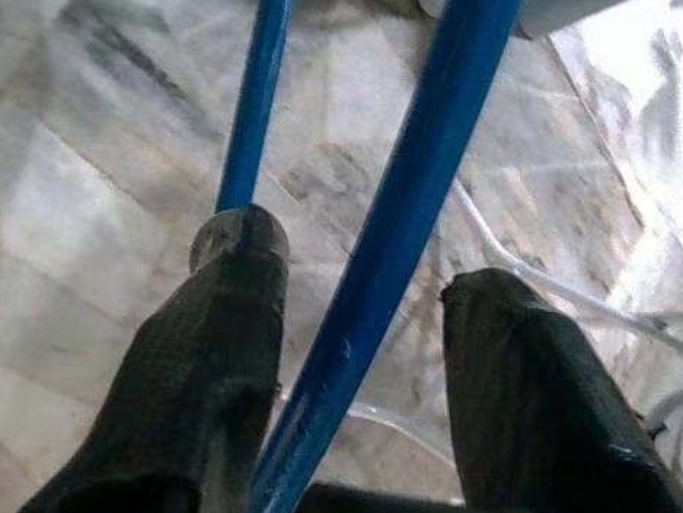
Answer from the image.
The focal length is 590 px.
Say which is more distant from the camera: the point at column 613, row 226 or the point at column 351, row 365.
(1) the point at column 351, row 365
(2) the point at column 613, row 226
2
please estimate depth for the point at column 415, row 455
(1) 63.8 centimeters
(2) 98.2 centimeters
2
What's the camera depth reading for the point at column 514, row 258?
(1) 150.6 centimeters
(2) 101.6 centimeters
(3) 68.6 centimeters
2
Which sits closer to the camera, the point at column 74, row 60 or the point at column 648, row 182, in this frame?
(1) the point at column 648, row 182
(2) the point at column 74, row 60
2
